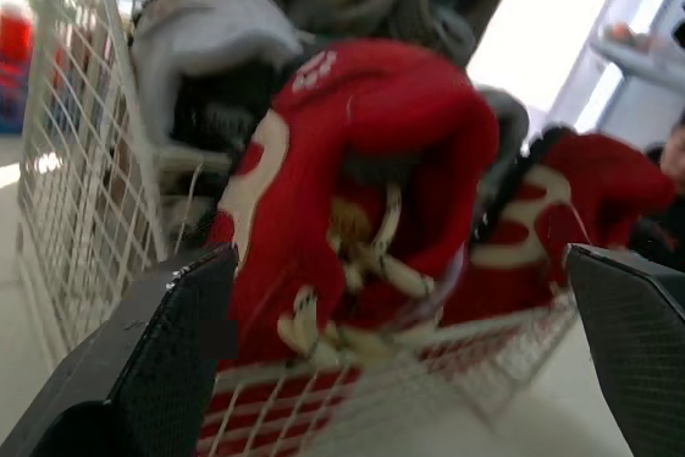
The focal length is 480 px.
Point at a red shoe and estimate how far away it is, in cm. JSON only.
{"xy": [370, 99], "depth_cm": 13.2}
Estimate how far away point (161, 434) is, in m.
0.064
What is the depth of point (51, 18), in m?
0.211
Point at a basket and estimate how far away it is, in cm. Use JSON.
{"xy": [71, 277], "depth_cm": 20.3}
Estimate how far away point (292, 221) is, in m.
0.125
